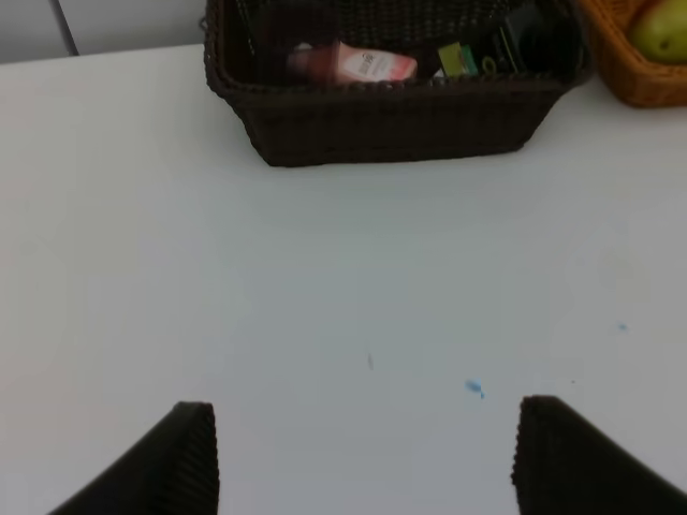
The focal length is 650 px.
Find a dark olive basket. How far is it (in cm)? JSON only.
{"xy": [392, 117], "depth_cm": 50.3}
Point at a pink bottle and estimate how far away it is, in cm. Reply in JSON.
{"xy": [350, 63], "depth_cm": 58.0}
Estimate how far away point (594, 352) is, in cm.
46.7
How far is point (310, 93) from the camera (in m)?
0.468
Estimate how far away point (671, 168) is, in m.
0.568
